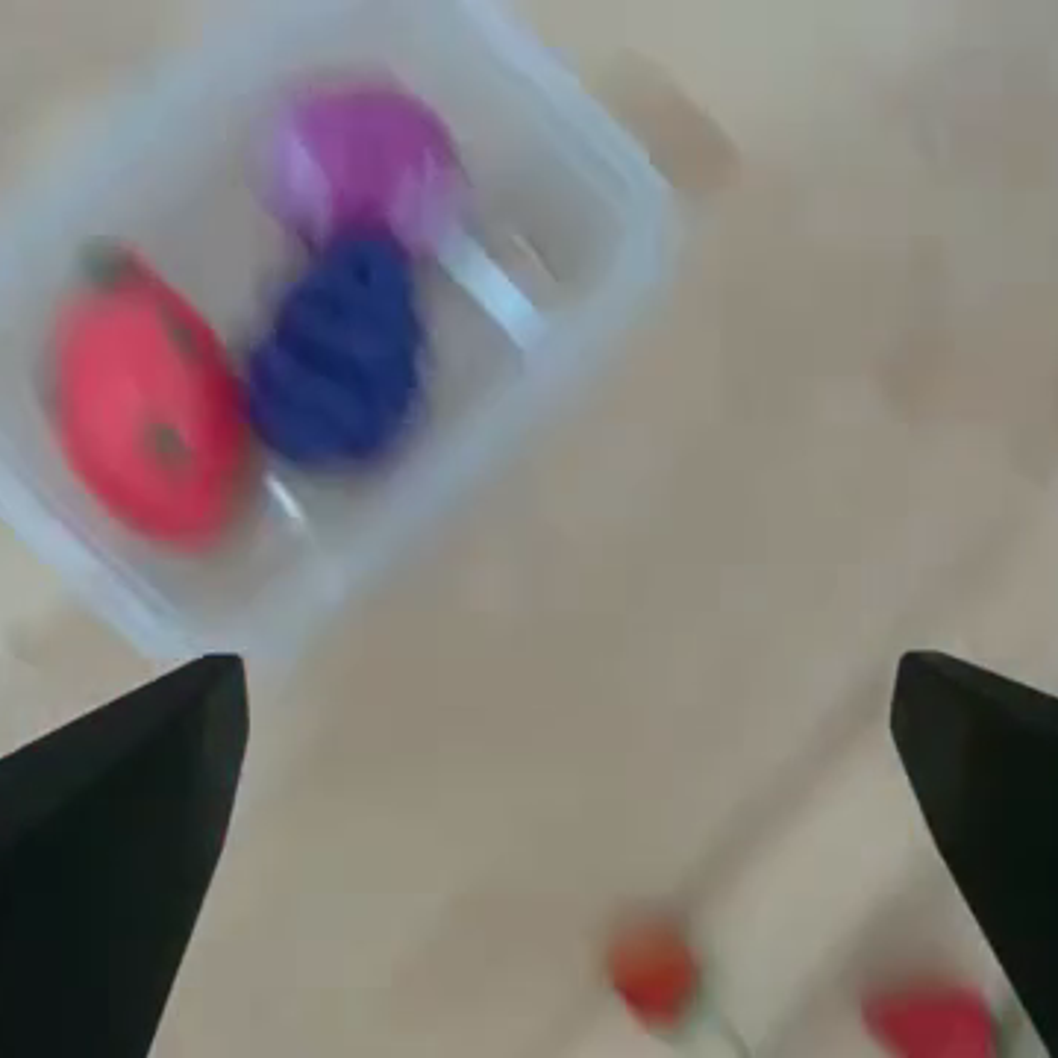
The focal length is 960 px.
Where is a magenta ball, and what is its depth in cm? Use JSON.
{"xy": [362, 160], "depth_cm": 23.4}
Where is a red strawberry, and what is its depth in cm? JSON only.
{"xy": [933, 1018], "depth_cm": 26.7}
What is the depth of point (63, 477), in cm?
27.2
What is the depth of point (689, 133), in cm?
29.0
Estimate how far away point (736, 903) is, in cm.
27.8
